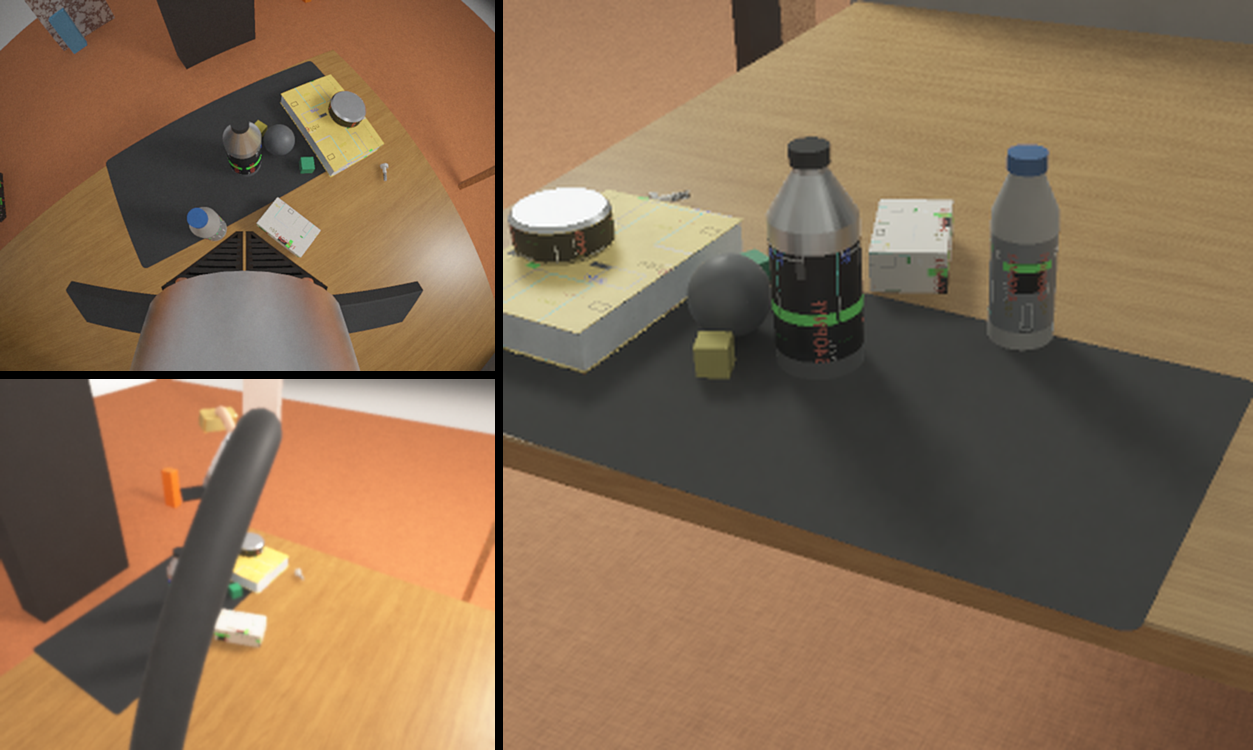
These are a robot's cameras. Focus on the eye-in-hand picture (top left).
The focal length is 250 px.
What is the remaining forward travel for the fingers to reach the ball?
(a) 32 inches
(b) 15 inches
(c) 3 inches
(d) 7 inches
(b) 15 inches

Compute the distance along the gripper's forward axis from the finger tips to the block at (x=306, y=164).
(a) 27 inches
(b) 8 inches
(c) 15 inches
(c) 15 inches

what sideways move puts the gripper in line with the ball?
(a) left by 3 inches
(b) right by 3 inches
(b) right by 3 inches

tool tip to the bottle at (x=207, y=223), distance please
(a) 5 inches
(b) 42 inches
(c) 20 inches
(d) 10 inches
(d) 10 inches

What side-to-side motion aligns the claw with the block at (x=306, y=164)?
(a) right by 5 inches
(b) left by 5 inches
(a) right by 5 inches

gap between jaw tips and the box at (x=287, y=227)?
(a) 6 inches
(b) 3 inches
(c) 14 inches
(c) 14 inches

